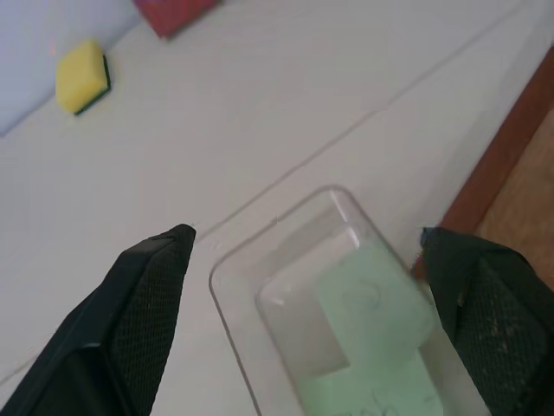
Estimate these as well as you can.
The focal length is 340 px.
Quick check: width of the yellow sponge near (x=81, y=76)? No need to be exact. Answer: Maybe 0.09 m.
